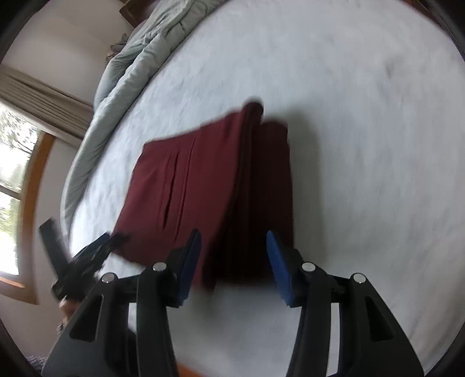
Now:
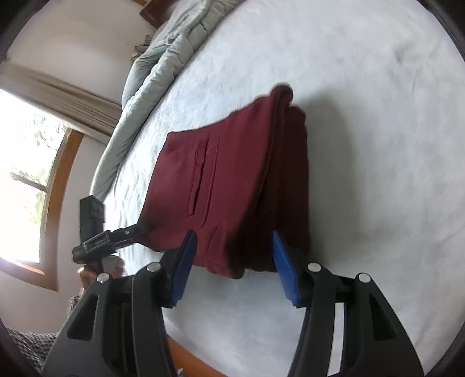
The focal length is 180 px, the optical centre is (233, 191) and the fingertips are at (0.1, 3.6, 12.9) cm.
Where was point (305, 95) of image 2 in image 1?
[290, 104]
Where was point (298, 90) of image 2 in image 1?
[282, 99]
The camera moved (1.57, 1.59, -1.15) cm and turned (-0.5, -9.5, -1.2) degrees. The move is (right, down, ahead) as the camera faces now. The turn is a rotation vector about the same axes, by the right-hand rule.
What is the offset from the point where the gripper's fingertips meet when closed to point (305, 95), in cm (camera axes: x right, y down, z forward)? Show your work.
Match in image 1: (290, 104)
Lens distortion: too large to triangulate
Depth ≈ 20.5 cm
Right of the camera ≈ 9.7 cm
Down from the camera ≈ -13.1 cm
From the fingertips = (right, down, depth) - fingertips = (9.7, -13.1, 20.5) - (0.1, 3.6, 12.9) = (9.6, -16.7, 7.6) cm
Would closing now pinch that exact spot? no
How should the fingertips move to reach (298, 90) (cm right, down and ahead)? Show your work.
Match in image 1: (282, 99)
Lens distortion: too large to triangulate
Depth ≈ 21.7 cm
Right of the camera ≈ 9.3 cm
Down from the camera ≈ -14.6 cm
From the fingertips = (right, down, depth) - fingertips = (9.3, -14.6, 21.7) - (0.1, 3.6, 12.9) = (9.2, -18.2, 8.8) cm
Would closing now pinch that exact spot? no
